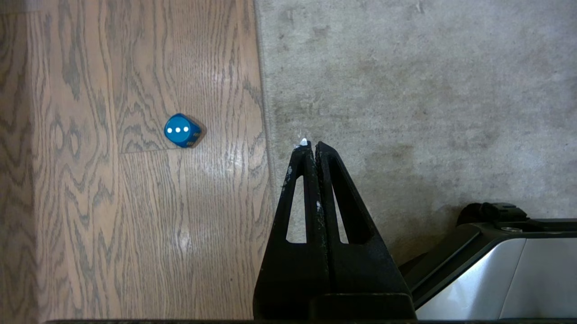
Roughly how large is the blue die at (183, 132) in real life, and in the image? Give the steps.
Physical size: about 5.9 cm
Edge pixels: (167, 120), (195, 141)
Size in the image = sqrt((195 - 167)^2 + (141 - 120)^2) = 35 px
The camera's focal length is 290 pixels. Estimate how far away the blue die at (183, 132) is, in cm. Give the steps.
Depth = focal length * physical size / size in the image = 290 * 5.9 / 35 = 48.9 cm
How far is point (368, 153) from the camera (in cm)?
56.0
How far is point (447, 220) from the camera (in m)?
0.557
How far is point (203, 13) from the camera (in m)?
0.564
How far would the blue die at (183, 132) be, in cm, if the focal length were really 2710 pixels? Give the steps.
Depth = focal length * physical size / size in the image = 2710 * 5.9 / 35 = 456.8 cm
